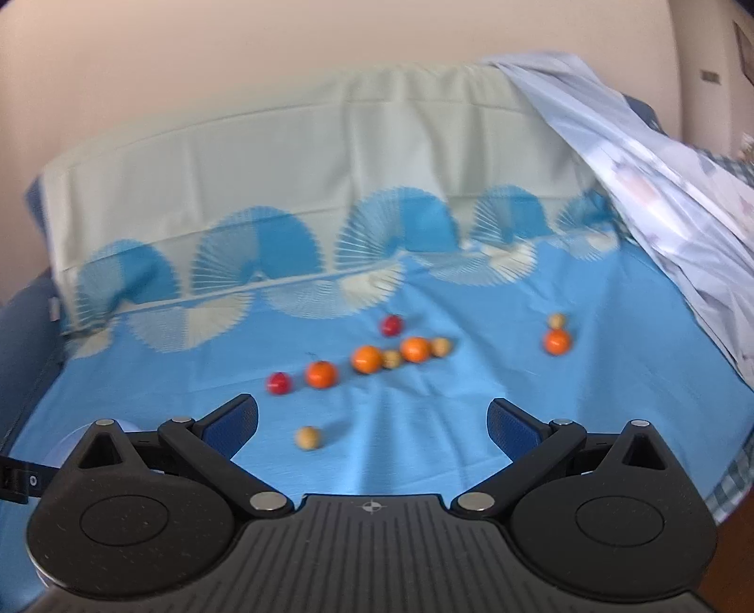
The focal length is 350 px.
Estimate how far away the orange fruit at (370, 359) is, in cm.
48.5
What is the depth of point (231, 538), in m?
0.046
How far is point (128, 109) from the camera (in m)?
0.560
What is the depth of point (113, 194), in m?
0.538
